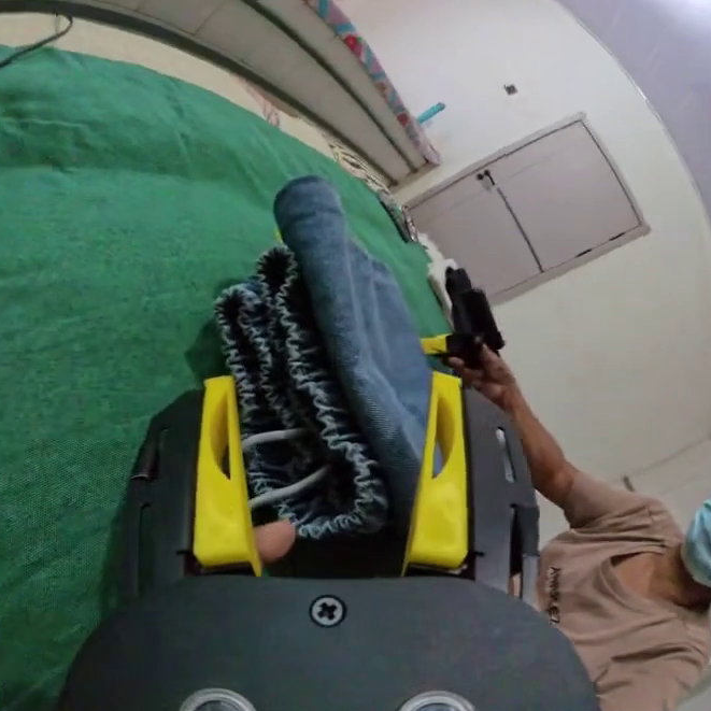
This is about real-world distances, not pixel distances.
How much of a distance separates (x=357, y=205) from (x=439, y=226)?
229.7 centimetres

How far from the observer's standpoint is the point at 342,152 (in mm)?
888

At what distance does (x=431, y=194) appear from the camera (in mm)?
2556

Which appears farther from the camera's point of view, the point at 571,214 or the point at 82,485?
the point at 571,214

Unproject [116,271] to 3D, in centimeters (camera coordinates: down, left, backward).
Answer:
(-5.5, 14.5, -14.7)

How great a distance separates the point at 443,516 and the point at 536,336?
116.26 inches

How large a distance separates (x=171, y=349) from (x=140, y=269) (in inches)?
2.37

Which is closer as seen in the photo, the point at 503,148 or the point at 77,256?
the point at 77,256

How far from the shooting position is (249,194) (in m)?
0.313

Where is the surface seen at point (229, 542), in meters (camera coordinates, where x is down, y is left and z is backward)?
(0.044, 0.030, -0.059)

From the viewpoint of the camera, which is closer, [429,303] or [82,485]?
[82,485]

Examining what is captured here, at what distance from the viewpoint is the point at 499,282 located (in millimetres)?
2570

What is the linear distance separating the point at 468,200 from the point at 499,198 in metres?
0.283

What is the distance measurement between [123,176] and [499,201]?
9.521 ft

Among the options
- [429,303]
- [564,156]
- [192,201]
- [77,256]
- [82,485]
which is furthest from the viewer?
[564,156]

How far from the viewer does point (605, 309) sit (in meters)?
2.195

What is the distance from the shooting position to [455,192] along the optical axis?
2478mm

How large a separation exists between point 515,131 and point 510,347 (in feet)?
6.447

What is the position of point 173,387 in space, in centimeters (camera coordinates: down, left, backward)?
(1.7, 10.3, -15.2)

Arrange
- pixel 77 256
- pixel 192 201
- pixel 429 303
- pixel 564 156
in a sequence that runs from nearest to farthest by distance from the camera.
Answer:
pixel 77 256, pixel 192 201, pixel 429 303, pixel 564 156

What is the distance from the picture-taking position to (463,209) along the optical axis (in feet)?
8.219

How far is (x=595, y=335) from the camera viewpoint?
2.278m

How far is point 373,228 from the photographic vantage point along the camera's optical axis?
0.682 meters
